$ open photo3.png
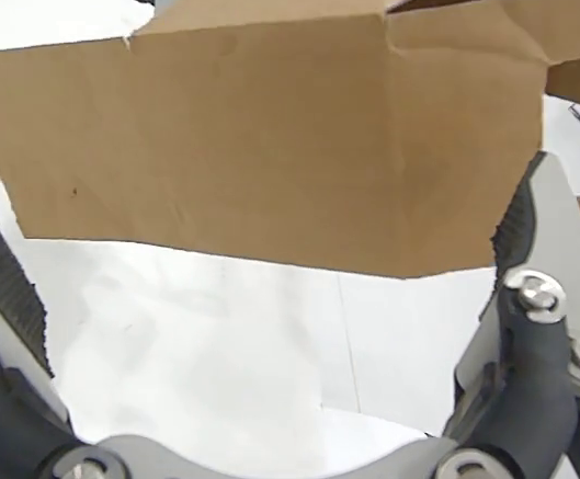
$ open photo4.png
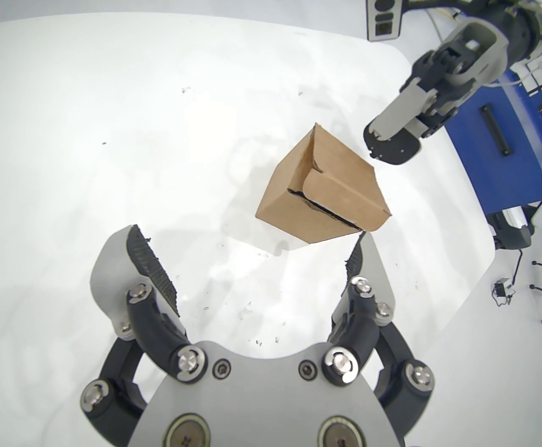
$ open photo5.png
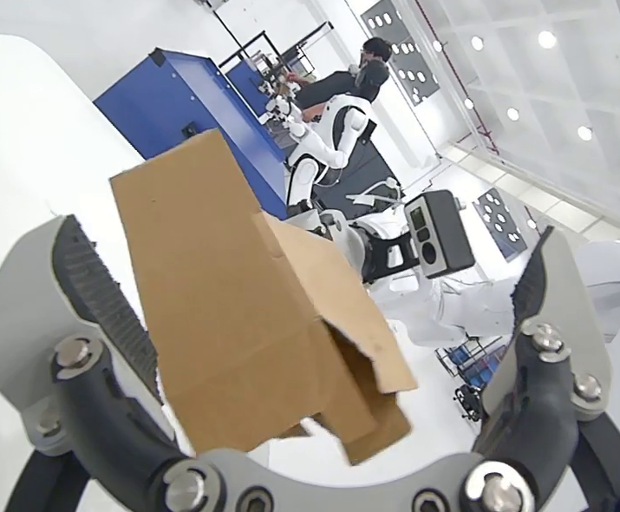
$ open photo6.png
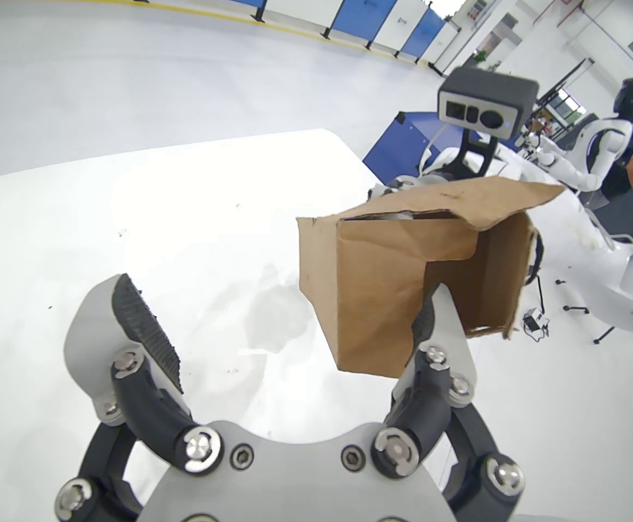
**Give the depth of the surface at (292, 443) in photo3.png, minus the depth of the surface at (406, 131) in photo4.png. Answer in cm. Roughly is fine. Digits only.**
19

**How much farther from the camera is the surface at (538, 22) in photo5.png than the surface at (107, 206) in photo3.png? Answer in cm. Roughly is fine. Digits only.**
417

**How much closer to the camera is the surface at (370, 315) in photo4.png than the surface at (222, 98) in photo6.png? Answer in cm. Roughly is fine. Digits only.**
173

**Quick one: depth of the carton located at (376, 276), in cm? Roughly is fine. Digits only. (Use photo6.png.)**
13

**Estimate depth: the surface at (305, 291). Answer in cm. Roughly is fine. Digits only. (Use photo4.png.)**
24

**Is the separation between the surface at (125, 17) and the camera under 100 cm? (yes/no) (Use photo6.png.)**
no

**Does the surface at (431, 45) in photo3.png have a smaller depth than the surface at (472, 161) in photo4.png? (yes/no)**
yes

